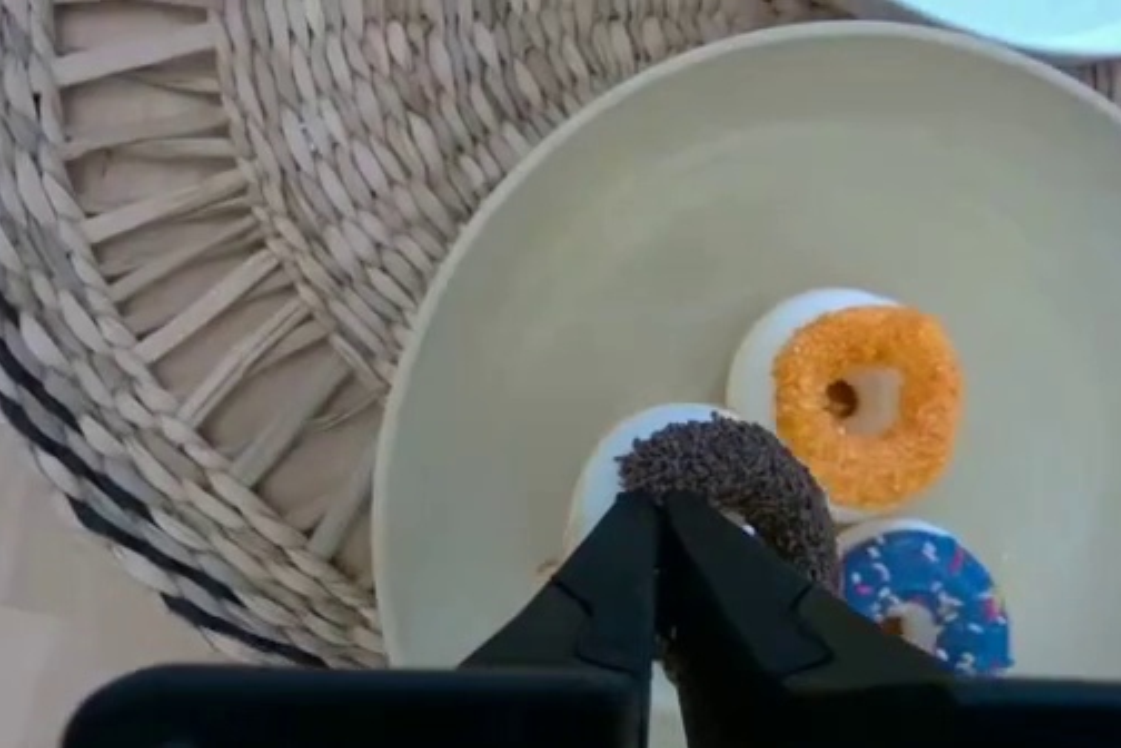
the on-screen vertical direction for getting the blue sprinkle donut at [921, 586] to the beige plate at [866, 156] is up
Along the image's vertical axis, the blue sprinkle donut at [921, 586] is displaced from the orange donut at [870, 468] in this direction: down.
